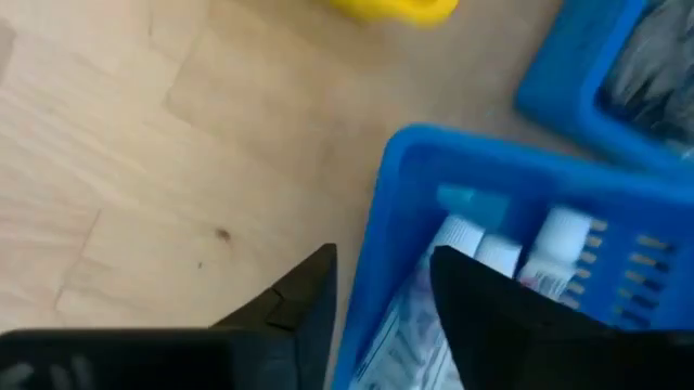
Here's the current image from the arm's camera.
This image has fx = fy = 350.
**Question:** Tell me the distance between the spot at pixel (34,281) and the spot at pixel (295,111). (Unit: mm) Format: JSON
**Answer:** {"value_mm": 122}

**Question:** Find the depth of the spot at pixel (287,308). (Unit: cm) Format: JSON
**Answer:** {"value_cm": 6.5}

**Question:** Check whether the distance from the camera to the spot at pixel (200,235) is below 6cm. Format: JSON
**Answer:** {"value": false}

